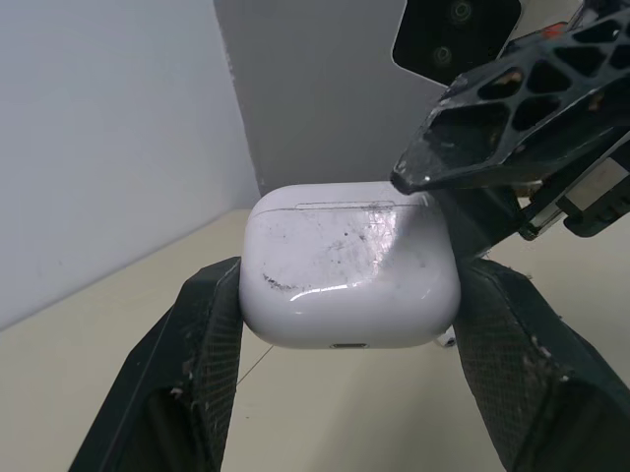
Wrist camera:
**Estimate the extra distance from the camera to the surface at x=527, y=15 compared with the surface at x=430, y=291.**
Roughly 4.4cm.

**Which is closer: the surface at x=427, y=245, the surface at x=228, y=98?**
The surface at x=427, y=245.

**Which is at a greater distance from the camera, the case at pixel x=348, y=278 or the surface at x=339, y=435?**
The surface at x=339, y=435.

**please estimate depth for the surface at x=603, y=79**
Roughly 7.0cm.

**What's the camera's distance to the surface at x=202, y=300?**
Roughly 7.3cm.

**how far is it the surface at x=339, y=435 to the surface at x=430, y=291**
Roughly 21.1cm.

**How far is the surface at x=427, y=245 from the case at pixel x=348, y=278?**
Roughly 2.0cm.

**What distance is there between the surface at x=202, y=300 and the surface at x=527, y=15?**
Roughly 13.5cm.

